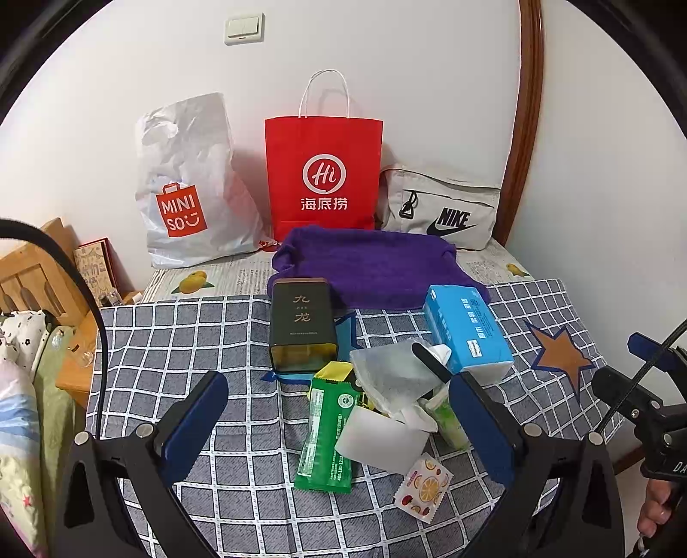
**How far into the scene is the spot at column 487, row 492, counting from the camera?**
20.2 cm from the camera.

**what depth is the spot at column 300, row 131 at**
The spot at column 300, row 131 sits about 42.3 cm away.

**Estimate, in the real 3D scene, the distance from the spot at column 487, row 492 to the spot at column 300, row 131.**
Straight line: 62.6 cm.

**The spot at column 437, row 83 — depth?**
About 48.2 cm from the camera.

